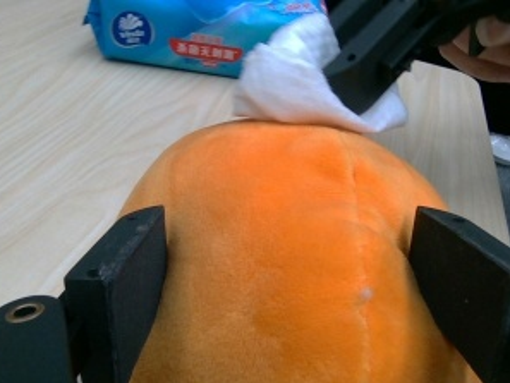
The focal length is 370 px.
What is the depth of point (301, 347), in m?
0.071
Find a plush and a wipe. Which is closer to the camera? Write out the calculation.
Plush: pixel (294, 330), depth ≈ 7.3 cm
Wipe: pixel (282, 93), depth ≈ 11.9 cm
Compare the depths: 7.3 < 11.9
Answer: plush
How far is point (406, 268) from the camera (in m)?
0.088
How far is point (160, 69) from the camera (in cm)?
33.0
